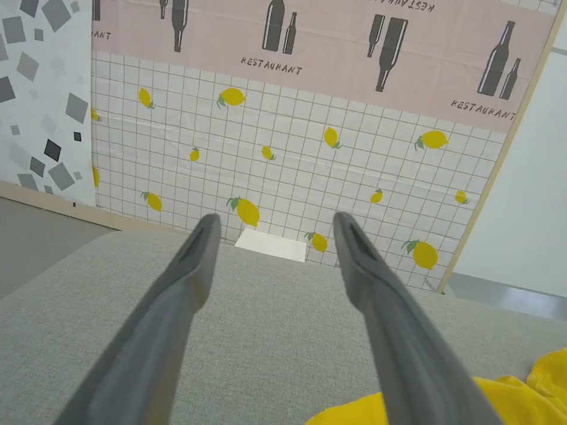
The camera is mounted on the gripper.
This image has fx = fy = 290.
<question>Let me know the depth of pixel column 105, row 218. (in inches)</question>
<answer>41.1 inches</answer>
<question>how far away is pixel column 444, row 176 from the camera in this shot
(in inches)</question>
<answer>33.8 inches</answer>
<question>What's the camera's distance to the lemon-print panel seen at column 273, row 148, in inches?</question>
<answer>34.7 inches</answer>
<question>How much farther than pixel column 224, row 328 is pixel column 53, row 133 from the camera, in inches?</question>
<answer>24.8 inches</answer>
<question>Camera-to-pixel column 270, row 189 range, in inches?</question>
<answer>36.7 inches</answer>
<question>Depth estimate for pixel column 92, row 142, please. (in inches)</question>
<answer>36.5 inches</answer>
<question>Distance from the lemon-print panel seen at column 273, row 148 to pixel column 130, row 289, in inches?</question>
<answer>25.2 inches</answer>
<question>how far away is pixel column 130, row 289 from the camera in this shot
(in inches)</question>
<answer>12.9 inches</answer>
